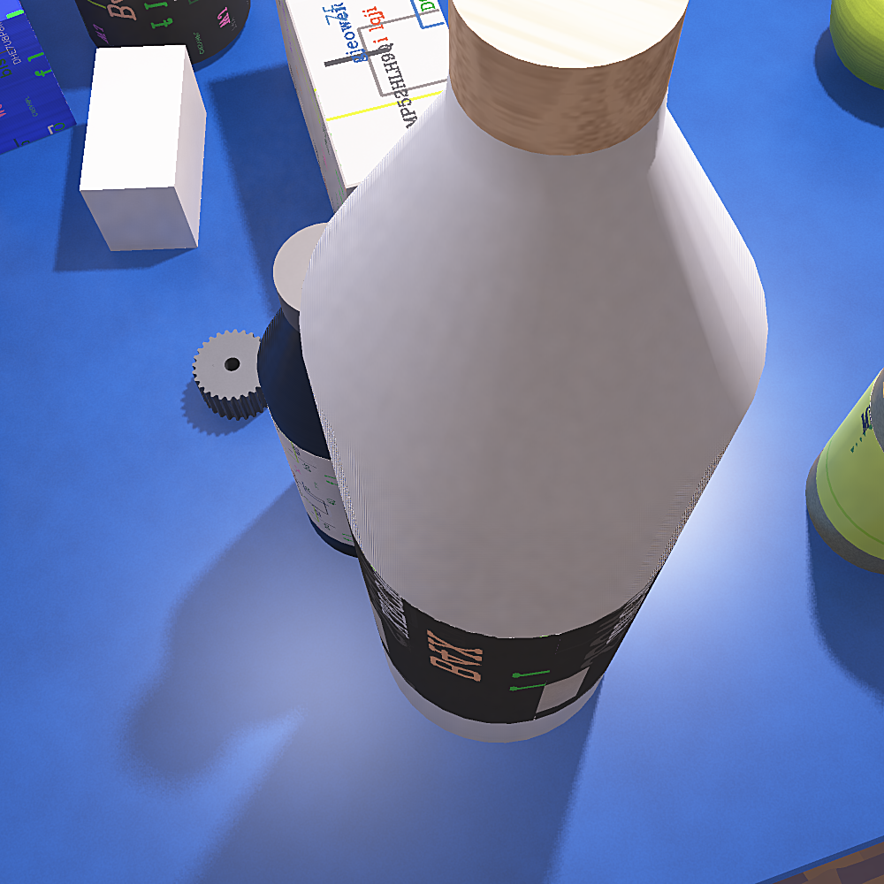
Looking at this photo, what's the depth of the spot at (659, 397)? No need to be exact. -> About 178 mm.
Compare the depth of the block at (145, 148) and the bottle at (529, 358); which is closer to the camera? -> The bottle.
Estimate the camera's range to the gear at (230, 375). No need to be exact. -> About 443 mm.
